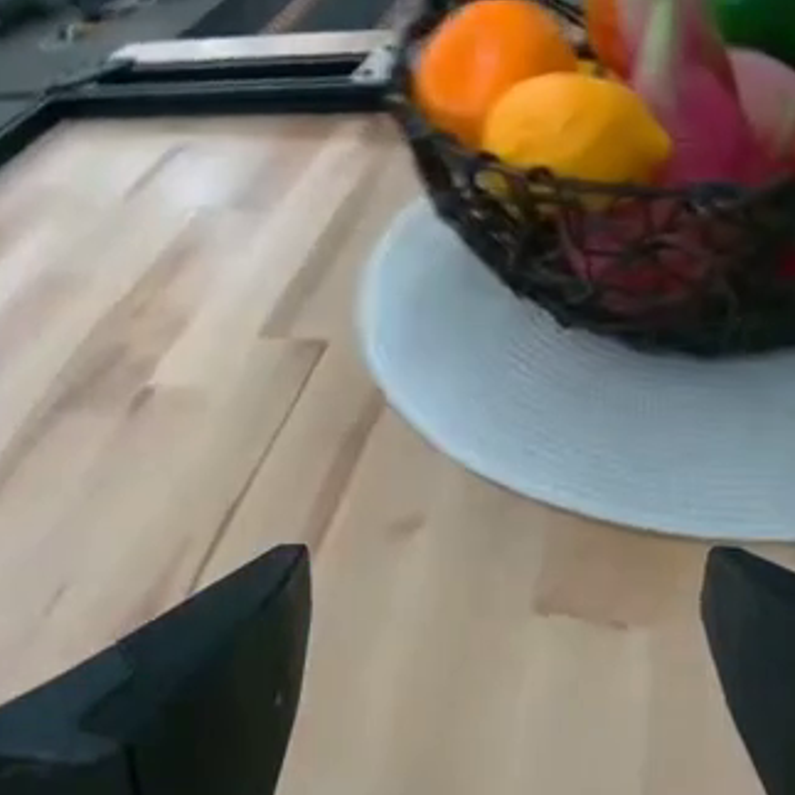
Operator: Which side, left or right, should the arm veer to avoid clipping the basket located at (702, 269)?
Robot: left
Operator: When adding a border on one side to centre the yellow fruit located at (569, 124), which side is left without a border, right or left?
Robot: left
